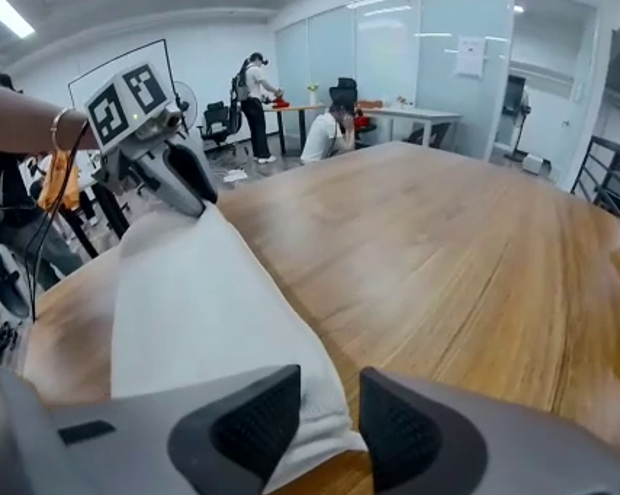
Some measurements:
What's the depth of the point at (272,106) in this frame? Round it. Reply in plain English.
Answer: 10 ft or so.
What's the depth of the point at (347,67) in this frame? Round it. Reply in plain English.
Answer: 10 ft or so.
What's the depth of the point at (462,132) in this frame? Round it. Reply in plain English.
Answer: 7 ft or so.
